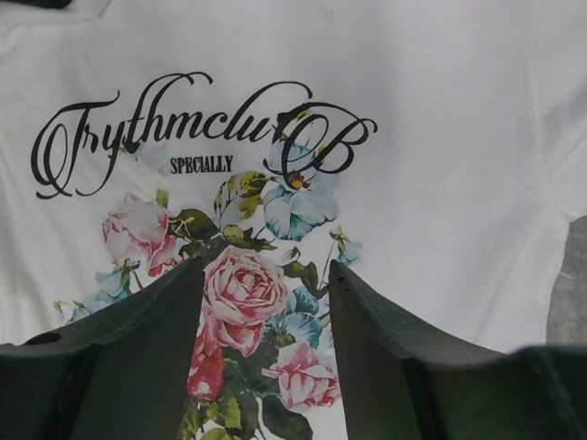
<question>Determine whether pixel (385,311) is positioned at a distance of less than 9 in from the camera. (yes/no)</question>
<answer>Yes.</answer>
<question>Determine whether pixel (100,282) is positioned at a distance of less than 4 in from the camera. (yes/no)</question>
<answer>No.</answer>
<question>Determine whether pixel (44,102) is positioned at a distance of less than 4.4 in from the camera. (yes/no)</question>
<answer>No.</answer>
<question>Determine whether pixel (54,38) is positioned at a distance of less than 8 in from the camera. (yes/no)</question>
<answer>No.</answer>
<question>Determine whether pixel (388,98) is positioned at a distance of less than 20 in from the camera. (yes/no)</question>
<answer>Yes.</answer>
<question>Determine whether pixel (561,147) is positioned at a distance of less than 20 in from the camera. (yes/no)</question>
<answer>Yes.</answer>
